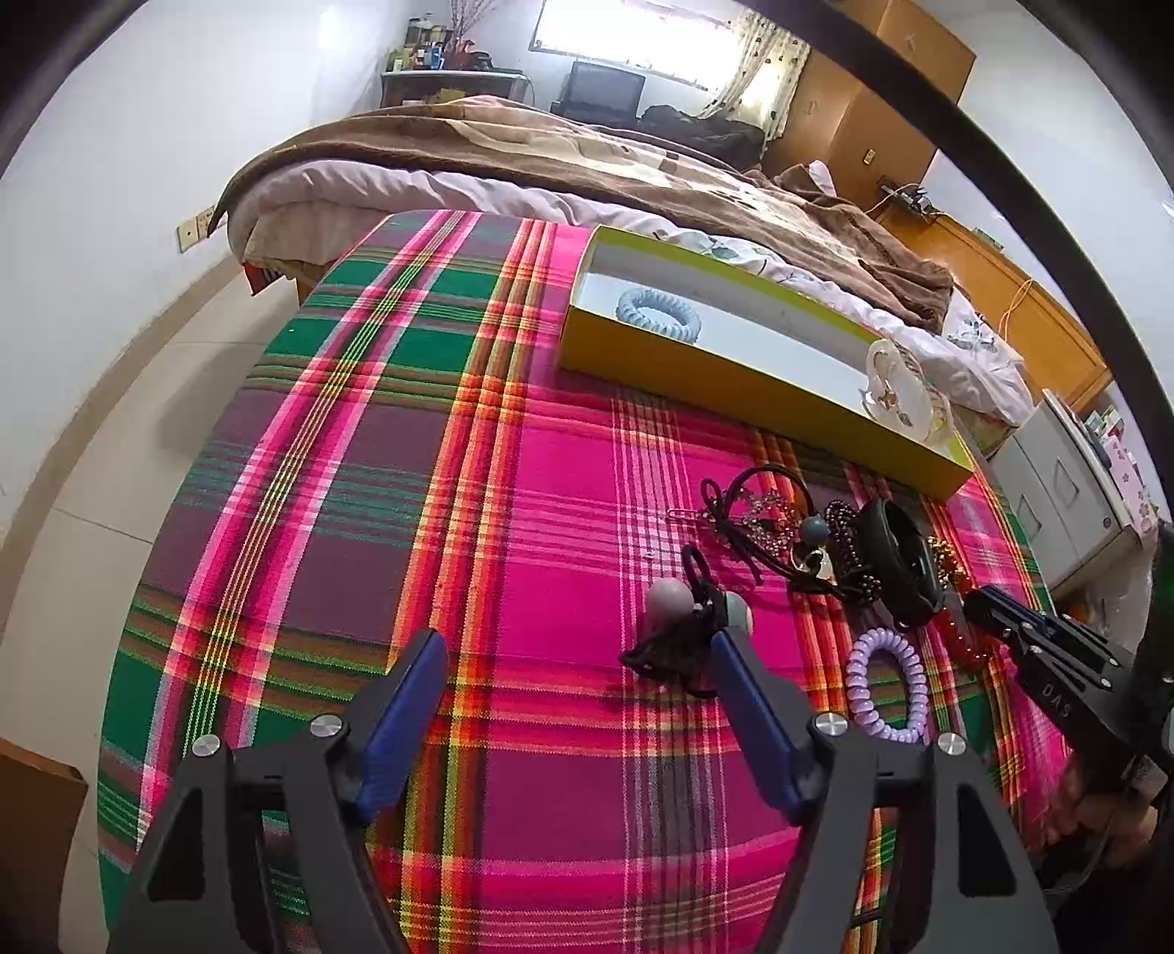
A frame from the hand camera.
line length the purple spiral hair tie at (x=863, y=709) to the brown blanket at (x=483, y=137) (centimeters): 99.8
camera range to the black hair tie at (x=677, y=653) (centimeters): 13.0
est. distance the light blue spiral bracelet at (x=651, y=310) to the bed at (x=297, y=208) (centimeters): 60.7
